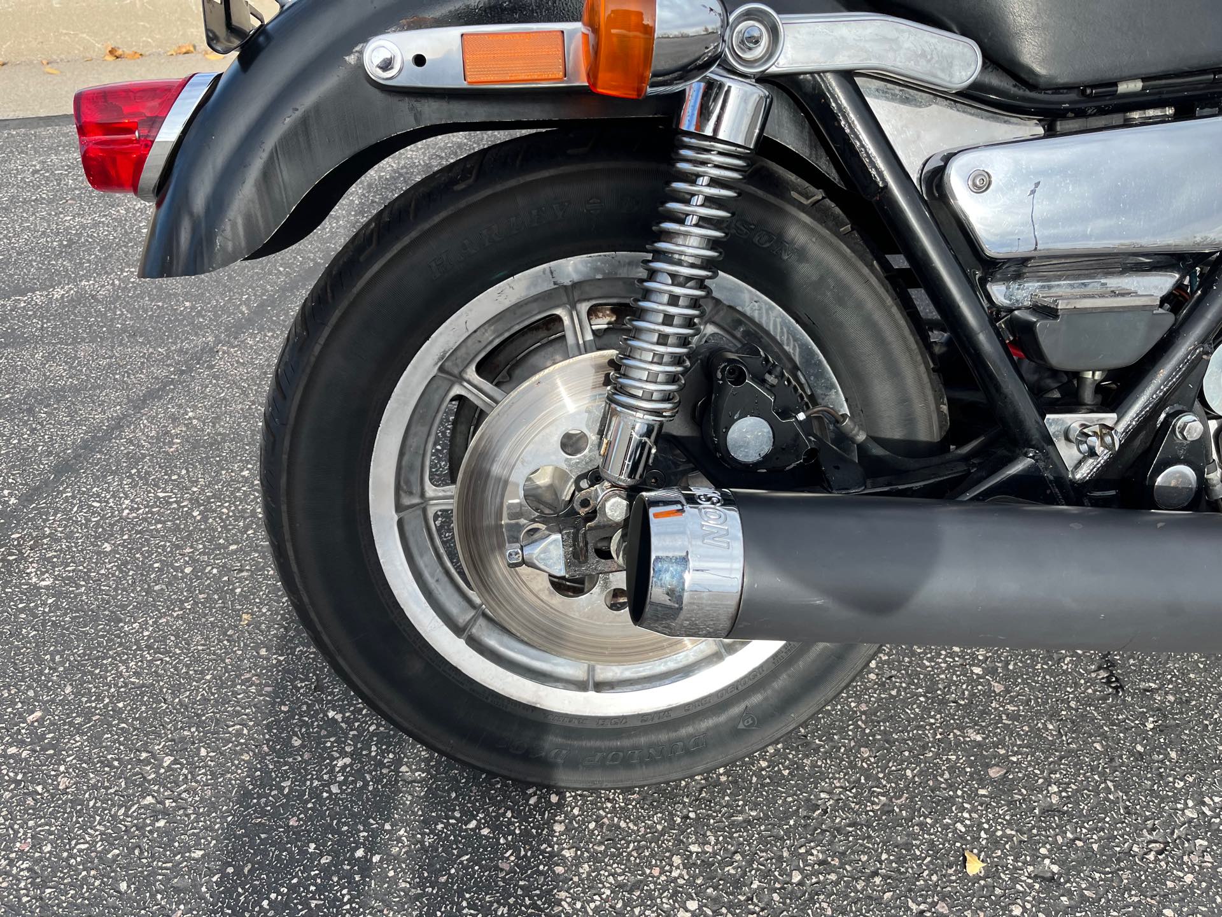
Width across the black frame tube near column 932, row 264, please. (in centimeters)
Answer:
Around 3 centimetres.
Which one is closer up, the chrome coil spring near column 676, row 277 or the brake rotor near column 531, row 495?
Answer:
The chrome coil spring.
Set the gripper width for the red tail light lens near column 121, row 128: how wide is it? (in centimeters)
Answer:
Around 11 centimetres.
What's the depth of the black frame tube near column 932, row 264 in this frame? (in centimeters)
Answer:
Around 117 centimetres.
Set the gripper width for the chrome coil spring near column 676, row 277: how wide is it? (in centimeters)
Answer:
Around 6 centimetres.
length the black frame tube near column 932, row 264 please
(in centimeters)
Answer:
Around 44 centimetres.
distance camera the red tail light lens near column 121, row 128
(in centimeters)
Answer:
Around 119 centimetres.
